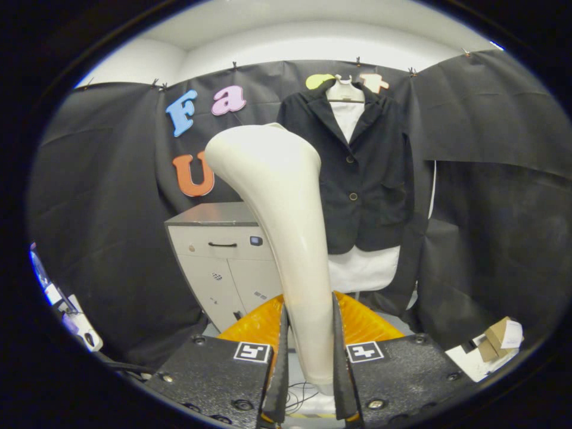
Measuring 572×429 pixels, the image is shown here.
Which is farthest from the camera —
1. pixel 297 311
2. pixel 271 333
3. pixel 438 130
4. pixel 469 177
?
pixel 438 130

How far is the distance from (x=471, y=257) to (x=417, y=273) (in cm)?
46.8

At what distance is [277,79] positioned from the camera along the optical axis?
2.687 ft

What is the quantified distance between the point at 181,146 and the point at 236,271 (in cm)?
86.9

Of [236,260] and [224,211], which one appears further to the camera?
[224,211]

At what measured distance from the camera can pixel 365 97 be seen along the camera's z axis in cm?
48.0

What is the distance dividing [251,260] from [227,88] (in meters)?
1.052

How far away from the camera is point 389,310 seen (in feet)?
3.719

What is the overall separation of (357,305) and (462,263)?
3.611 feet

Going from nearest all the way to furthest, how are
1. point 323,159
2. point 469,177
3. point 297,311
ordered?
point 297,311 → point 323,159 → point 469,177

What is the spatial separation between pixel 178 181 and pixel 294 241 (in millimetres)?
1141

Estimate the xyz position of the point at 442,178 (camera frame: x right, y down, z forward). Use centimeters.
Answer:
(91.1, -25.6, 83.6)

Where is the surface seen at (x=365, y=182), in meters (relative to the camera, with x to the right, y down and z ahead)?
(0.234, -0.111, 0.531)

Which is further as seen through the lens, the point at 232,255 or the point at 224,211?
the point at 224,211

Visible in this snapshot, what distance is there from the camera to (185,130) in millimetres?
913

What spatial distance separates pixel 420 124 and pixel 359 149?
74.7 cm

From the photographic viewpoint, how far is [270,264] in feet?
2.170

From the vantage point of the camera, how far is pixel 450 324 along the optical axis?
2.035 feet

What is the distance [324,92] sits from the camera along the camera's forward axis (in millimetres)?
493

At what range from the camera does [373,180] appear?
0.525 m

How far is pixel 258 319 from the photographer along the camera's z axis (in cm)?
9.7

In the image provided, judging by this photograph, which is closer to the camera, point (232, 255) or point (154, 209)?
point (232, 255)

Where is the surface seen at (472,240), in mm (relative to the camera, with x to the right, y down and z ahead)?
(945, 153, 621)
